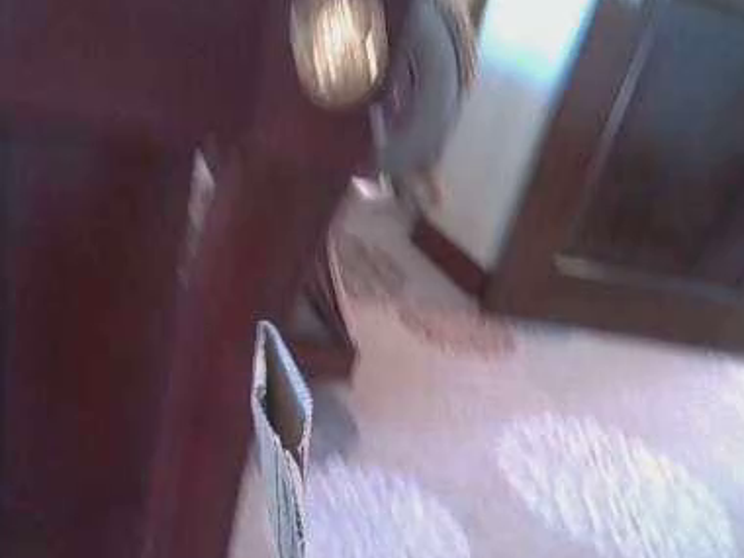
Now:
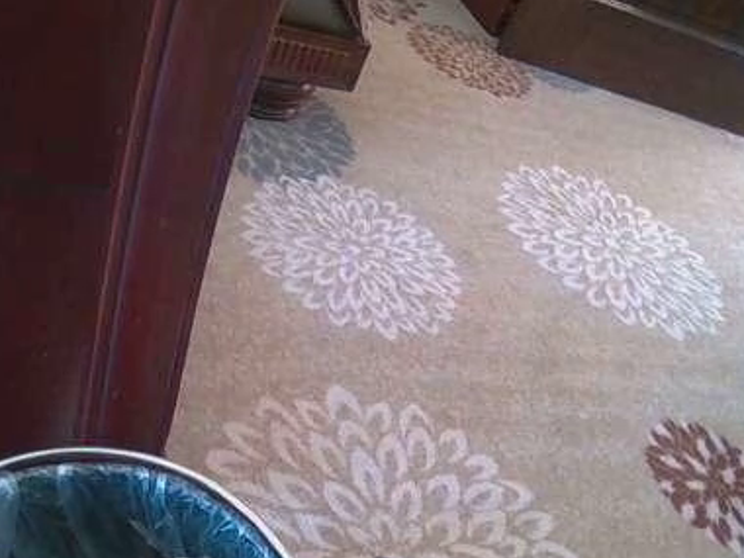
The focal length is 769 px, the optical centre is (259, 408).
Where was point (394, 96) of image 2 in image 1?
[390, 371]
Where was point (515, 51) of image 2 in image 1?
[497, 308]
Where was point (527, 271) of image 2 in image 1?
[532, 524]
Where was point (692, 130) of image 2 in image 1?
[673, 356]
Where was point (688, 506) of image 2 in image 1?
out of view
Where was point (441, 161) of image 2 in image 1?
[439, 427]
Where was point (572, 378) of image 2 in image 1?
out of view
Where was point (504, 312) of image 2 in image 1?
out of view
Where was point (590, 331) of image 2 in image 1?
out of view
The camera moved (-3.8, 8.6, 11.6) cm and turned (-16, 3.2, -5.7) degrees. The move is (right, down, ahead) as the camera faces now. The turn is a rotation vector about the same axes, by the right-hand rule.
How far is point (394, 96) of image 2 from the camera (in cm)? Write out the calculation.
Same point in image 1: (390, 371)
Lens distortion: small
Corrected for the turn = (390, 371) rotated by (16, -3.2, 5.7) degrees = (366, 161)
Shift in y = 161 − 96 = 65 px
Pixels from centre = 161 − 408 = -247 px
Depth = (focal length × move down − pixels from centre × move ahead) / shift = (769 × 8.6 − (-247) × 11.6) / 65 = (6613.4 − (-2865.2)) / 65 = 9478.6 / 65 = 145.8 cm
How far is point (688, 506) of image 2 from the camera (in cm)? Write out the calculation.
Same point in image 1: out of view, so can't triangulate
Depth by eye ≈ 94.2 cm
